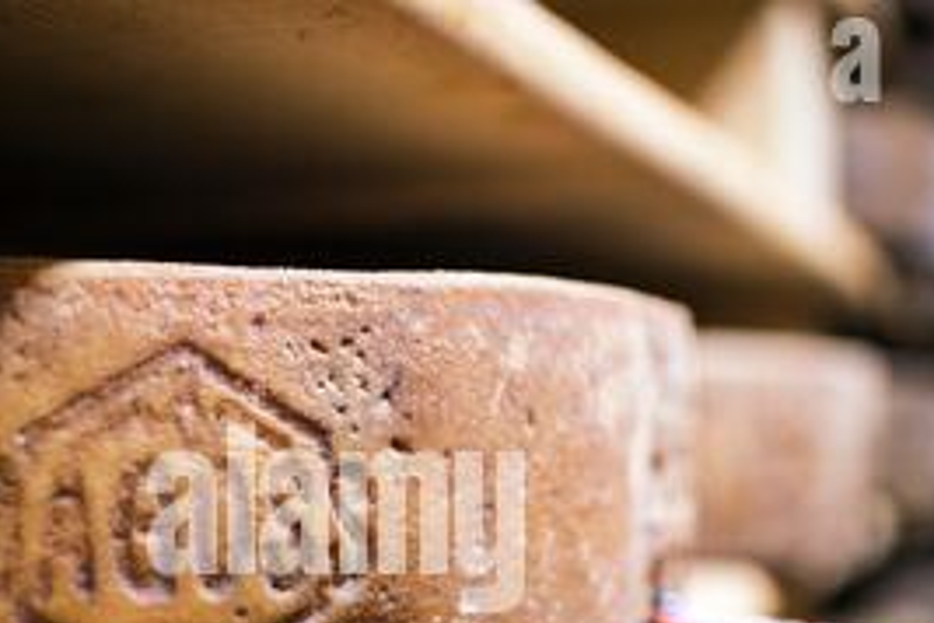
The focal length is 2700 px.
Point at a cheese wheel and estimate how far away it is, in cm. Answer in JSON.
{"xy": [792, 456], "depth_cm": 112.0}
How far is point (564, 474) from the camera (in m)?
0.755
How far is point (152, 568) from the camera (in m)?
0.692
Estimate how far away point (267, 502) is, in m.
0.696
